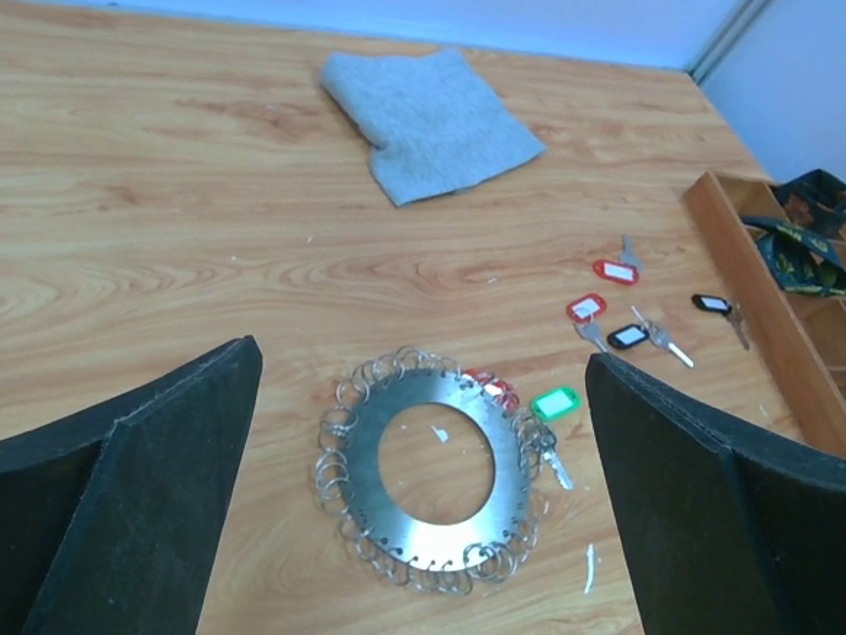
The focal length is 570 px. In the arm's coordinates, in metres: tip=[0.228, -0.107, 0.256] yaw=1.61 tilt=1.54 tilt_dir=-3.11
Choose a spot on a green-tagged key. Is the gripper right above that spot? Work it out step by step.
Green-tagged key: at (561, 401)
Going straight down, the gripper lands at: (291, 566)
Offset right in the picture ≈ 0.195 m
Offset up in the picture ≈ 0.139 m
Picture right, in the arm's axes = (cos(yaw), sin(yaw)) = (cos(1.61), sin(1.61)) = (-0.039, 0.999)
Picture up, in the arm's axes = (-sin(yaw), cos(yaw)) = (-0.999, -0.039)
Move = offset right × picture right + offset up × picture up = 0.195 × (-0.039, 0.999) + 0.139 × (-0.999, -0.039) = (-0.146, 0.189) m
Target = tip + move = (0.228, -0.107) + (-0.146, 0.189) = (0.082, 0.082) m
Length of the move = √((-0.146)² + 0.189²) = 0.239 m
Lined up (within 0.02 m)? 0.239 ≥ 0.02, so no
